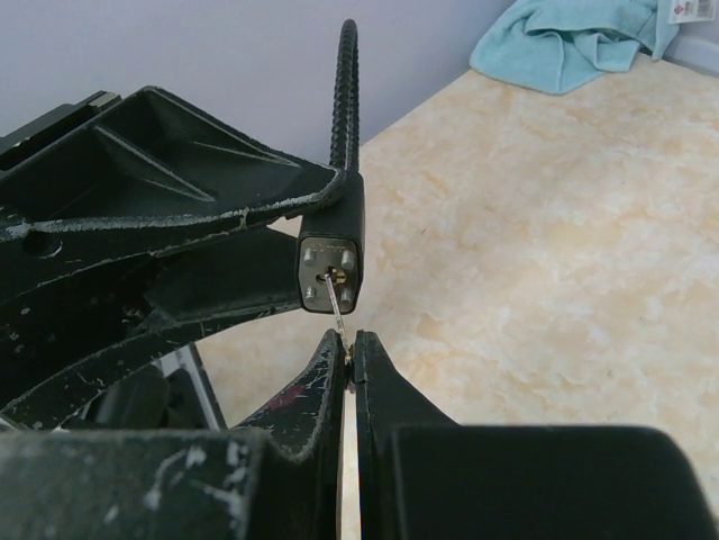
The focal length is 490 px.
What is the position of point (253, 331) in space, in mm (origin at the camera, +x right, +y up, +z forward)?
(-131, -76, 605)

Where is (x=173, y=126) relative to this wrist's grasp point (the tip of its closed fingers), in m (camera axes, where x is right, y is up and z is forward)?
(-0.061, 0.069, 0.014)

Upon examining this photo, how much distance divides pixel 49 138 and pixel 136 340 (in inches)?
2.76

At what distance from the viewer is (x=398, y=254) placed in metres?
0.588

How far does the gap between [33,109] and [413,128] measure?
47.8 cm

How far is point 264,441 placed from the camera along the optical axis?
0.118 ft

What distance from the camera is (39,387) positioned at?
15.1 cm

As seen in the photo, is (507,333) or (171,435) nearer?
(171,435)

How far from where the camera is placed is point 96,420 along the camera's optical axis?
0.416 meters

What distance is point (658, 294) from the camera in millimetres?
447

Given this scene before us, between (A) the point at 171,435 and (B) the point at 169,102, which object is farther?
(B) the point at 169,102

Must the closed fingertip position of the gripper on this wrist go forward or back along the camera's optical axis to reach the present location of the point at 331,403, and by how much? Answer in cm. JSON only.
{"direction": "back", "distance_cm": 5.9}

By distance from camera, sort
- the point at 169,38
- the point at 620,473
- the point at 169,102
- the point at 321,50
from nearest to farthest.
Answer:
the point at 620,473 → the point at 169,102 → the point at 169,38 → the point at 321,50

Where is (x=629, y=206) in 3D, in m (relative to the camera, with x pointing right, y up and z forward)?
(0.290, 0.068, 0.513)

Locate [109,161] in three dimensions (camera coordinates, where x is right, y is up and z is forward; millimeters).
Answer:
(-79, 34, 155)

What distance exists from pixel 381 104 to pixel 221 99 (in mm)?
253

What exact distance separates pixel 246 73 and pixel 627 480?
68.7 cm

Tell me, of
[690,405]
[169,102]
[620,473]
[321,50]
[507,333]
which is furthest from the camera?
[321,50]

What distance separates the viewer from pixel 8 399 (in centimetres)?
15.1

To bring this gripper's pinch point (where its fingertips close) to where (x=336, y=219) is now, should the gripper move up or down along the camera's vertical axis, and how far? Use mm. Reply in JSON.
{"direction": "up", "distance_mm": 35}

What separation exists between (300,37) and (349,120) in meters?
0.558

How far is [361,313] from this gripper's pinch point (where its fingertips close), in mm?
411

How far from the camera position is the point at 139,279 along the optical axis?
17.1cm

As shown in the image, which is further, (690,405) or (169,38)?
(169,38)

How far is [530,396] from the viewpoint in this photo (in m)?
0.437

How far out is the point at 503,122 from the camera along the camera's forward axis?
0.658 metres

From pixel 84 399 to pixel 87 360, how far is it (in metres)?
0.018
